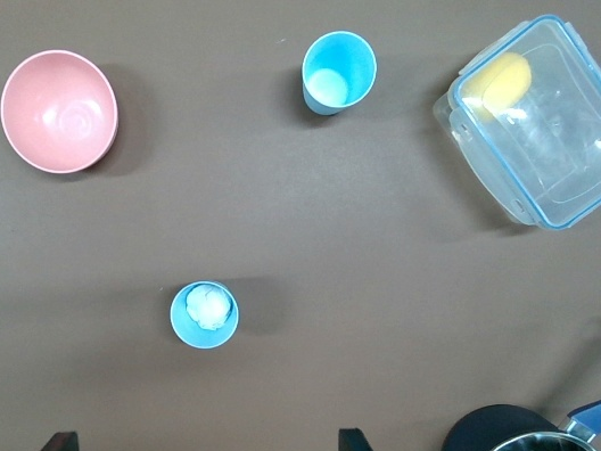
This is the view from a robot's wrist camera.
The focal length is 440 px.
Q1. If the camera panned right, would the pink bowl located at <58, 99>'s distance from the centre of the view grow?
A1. yes

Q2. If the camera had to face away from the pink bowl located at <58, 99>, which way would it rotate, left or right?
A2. right

